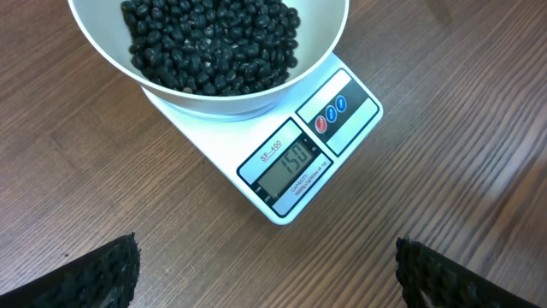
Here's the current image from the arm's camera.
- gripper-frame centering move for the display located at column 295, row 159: 1.8cm right; 3.6cm down
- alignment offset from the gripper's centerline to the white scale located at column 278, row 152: 0.4cm right; 2.9cm down
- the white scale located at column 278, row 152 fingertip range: 14.4cm
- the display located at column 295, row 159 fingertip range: 14.6cm
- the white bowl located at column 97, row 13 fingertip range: 17.8cm
